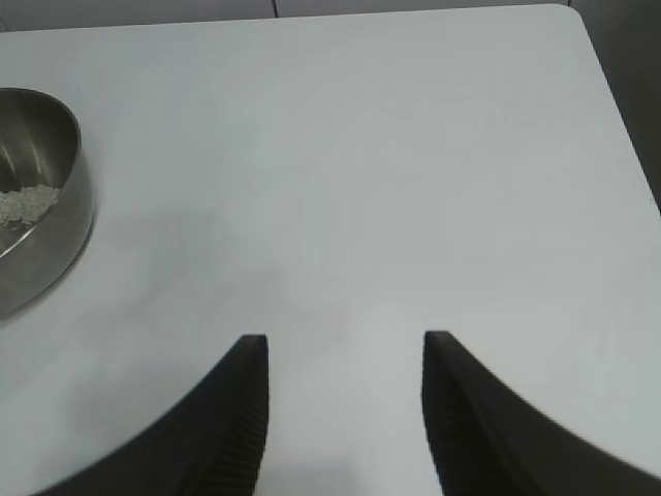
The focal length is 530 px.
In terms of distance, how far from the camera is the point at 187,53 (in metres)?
0.52

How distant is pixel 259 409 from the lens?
10.9cm

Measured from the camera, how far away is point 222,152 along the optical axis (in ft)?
1.43

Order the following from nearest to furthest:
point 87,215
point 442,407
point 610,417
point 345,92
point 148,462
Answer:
point 148,462
point 442,407
point 610,417
point 87,215
point 345,92

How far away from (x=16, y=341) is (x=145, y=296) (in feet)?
0.27

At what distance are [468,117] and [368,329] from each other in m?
0.21

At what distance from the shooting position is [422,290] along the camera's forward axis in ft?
1.14

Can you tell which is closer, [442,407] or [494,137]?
[442,407]

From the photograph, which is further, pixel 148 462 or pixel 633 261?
pixel 633 261

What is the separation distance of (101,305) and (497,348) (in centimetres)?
25.7

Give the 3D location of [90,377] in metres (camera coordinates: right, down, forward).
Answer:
(-0.149, 0.086, 0.326)

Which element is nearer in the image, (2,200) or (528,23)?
(2,200)

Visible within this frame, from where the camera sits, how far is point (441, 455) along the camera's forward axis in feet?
0.34

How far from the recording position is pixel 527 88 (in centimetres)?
46.2

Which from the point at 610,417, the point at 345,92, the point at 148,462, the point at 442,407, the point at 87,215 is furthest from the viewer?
the point at 345,92

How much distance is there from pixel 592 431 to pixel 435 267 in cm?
13.1

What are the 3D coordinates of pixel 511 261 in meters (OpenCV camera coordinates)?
(0.120, 0.017, 0.358)

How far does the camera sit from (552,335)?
32.4 cm

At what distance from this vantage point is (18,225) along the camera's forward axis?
1.329 ft

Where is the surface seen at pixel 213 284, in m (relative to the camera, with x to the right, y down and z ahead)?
(-0.082, 0.033, 0.360)

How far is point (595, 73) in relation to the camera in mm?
470

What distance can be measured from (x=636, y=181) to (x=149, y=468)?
0.41 meters

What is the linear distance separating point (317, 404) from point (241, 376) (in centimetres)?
22.3
